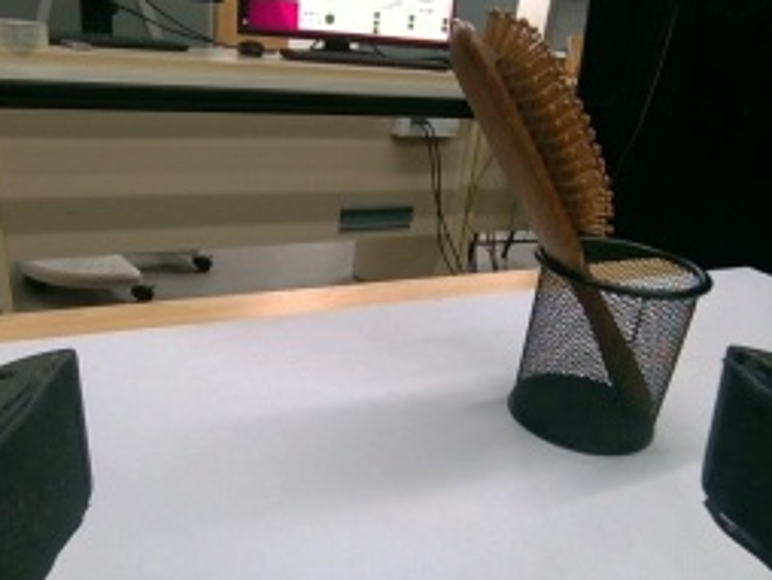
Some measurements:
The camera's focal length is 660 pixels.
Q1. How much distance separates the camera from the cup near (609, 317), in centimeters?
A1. 32.4 cm

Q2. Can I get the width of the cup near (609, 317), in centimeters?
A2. 7.5 cm

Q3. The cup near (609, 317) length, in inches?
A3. 4.8 in

